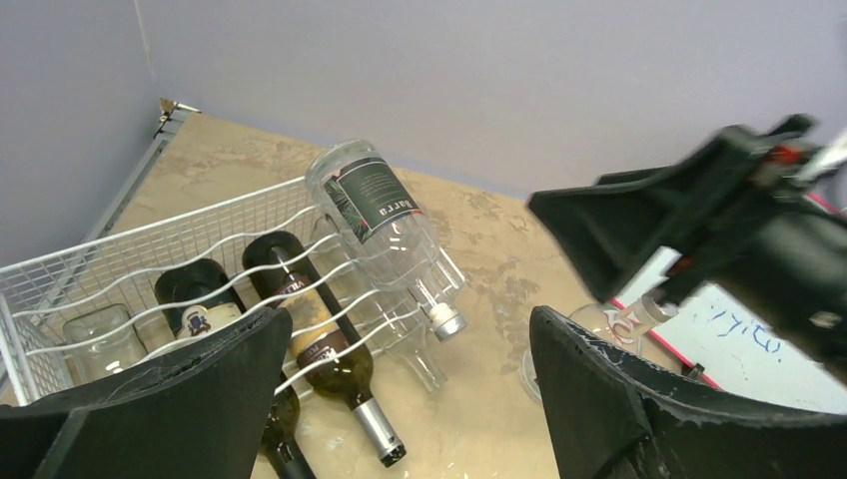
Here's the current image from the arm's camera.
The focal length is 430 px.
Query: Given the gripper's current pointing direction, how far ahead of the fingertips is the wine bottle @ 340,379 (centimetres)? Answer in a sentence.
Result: The along-axis distance from the fingertips to the wine bottle @ 340,379 works out to 11.8 centimetres.
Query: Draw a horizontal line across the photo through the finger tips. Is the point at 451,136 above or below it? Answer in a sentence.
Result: In the photo, the point at 451,136 is above the finger tips.
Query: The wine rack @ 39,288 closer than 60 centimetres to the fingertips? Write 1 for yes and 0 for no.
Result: 1
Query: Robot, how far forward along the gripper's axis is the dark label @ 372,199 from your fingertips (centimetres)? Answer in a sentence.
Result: The approach-axis offset between the TCP and the dark label @ 372,199 is 24.3 centimetres.
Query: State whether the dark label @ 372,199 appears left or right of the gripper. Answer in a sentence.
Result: To center on the dark label @ 372,199, the arm must translate left.
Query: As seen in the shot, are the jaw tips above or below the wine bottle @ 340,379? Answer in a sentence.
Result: The jaw tips appear above the wine bottle @ 340,379 in the shot.
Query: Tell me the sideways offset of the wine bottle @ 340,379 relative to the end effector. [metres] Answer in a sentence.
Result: The left-right offset of the wine bottle @ 340,379 with respect to the end effector is 0.087 metres to the left.
